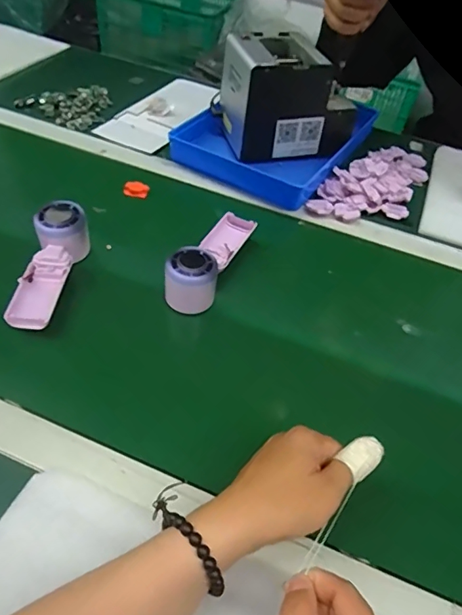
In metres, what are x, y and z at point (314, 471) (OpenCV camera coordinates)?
(0.058, 0.115, 0.343)

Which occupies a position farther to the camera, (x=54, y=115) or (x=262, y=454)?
(x=54, y=115)

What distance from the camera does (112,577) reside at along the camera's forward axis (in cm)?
29.4

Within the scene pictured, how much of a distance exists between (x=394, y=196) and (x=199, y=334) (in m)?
0.365

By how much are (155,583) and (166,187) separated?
53.3 cm

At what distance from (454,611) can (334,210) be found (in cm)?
48.9

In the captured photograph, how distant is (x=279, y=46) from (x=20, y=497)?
28.15 inches

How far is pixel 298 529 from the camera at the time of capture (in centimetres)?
32.6

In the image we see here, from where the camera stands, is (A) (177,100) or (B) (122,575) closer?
(B) (122,575)

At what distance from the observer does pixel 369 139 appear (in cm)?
85.3

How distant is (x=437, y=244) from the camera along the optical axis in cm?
66.3

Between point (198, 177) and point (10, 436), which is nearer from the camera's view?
point (10, 436)

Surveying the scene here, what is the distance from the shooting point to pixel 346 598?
28.8 cm

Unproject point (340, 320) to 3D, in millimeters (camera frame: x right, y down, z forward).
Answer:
(127, 16, 567)

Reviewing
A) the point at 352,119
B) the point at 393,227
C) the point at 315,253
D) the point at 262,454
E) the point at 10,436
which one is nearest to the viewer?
the point at 262,454

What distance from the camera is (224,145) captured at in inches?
31.37

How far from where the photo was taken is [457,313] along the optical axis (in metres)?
0.573

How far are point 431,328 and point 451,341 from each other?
2.5 centimetres

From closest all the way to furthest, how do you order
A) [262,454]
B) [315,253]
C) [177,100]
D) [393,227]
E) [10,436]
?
[262,454]
[10,436]
[315,253]
[393,227]
[177,100]

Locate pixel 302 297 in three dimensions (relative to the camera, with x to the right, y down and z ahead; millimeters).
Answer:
(84, -12, 582)

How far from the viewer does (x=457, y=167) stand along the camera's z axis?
793 millimetres

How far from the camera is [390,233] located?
0.672m

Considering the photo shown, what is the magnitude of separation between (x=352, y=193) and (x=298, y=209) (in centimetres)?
8.4
